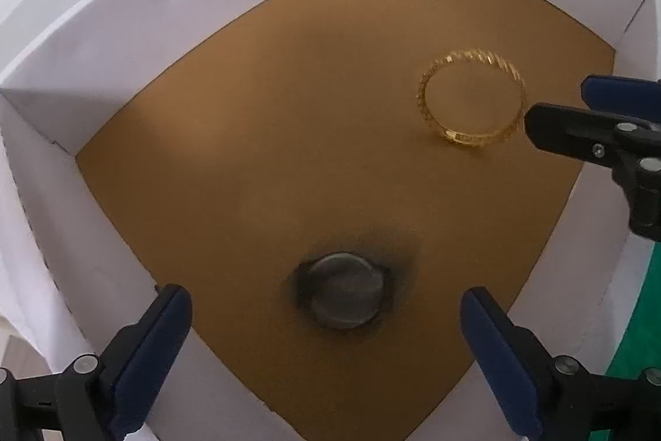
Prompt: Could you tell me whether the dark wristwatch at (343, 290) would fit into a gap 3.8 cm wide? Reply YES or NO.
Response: NO

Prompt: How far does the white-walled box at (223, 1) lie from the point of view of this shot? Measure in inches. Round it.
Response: approx. 10 in

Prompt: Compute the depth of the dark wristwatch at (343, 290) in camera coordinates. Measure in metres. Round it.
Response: approx. 0.17 m

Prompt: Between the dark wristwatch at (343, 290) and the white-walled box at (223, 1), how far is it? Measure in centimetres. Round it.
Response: approx. 23 cm

